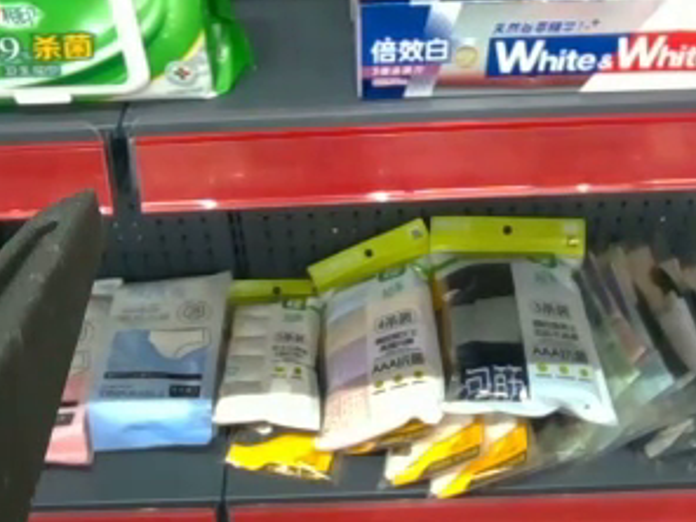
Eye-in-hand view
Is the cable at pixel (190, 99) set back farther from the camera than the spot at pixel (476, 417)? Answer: I can't answer that: there isn't a cable in the photo.
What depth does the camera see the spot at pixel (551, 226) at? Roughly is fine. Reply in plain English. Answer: The camera is 0.80 m from the spot at pixel (551, 226).
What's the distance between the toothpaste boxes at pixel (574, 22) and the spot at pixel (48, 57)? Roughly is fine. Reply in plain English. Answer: The distance is about 0.27 m.
